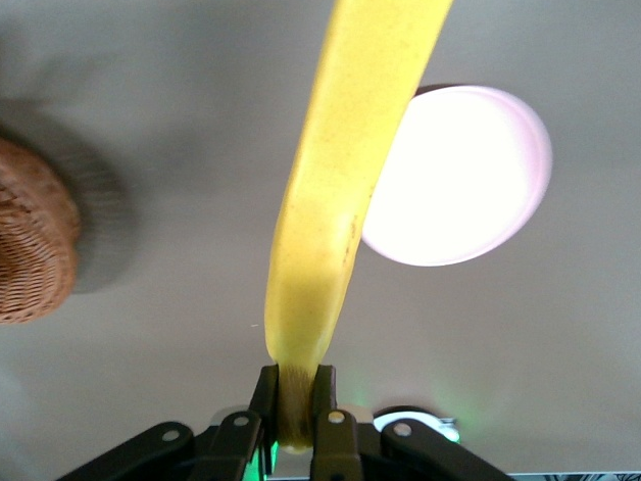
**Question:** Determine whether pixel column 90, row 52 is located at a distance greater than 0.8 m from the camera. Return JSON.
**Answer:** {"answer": false}

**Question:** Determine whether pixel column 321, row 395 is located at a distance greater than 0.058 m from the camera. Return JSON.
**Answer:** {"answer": true}

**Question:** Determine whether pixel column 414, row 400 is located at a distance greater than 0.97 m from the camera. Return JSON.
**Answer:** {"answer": false}

